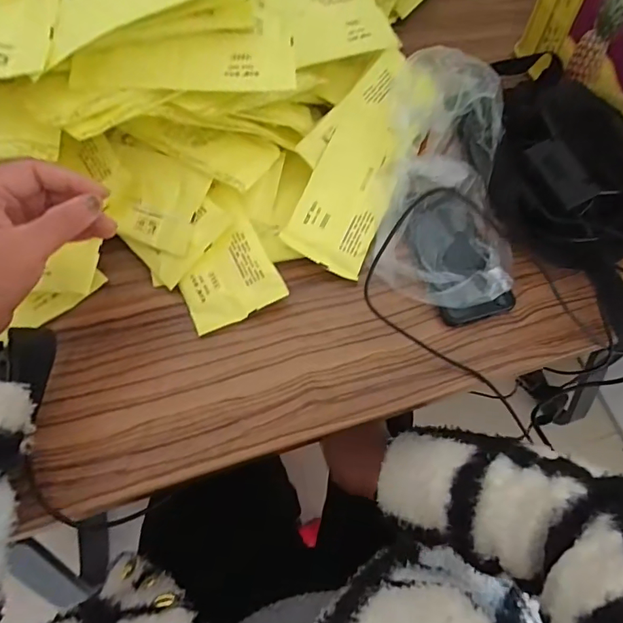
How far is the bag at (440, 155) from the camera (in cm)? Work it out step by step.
Edges: (429, 47), (442, 307)
Actual span ≈ 26.3 cm
Span in the image = √((442 − 429)² + (307 − 47)²) = 260 px
Focal length ≈ 450 px
Distance from the camera = focal length × actual span / span in the image = 450 × 26.3 / 260 = 45.5 cm
